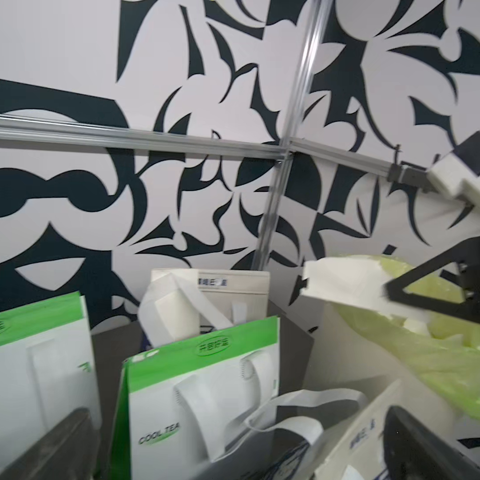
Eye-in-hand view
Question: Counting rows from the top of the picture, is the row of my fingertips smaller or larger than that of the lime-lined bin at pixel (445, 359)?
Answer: Larger.

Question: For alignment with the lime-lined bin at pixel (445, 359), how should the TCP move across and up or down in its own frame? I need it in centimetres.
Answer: Right by 25.4 centimetres and down by 17.7 centimetres.

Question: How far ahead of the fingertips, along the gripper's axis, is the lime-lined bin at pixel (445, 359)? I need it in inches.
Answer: 8.0 inches.

